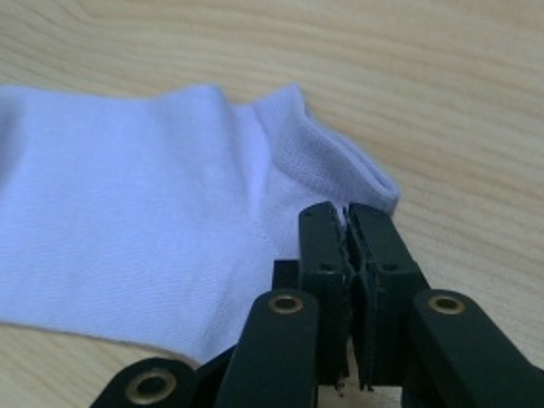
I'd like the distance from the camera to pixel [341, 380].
3.0 inches.
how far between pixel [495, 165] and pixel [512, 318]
1.8 inches.
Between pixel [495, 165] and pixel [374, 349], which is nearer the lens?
Pixel [374, 349].
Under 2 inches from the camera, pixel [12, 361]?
Nope.
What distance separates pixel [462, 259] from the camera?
4.4 inches.
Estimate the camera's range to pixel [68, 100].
6.1 inches.
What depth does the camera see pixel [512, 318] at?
4.1 inches.
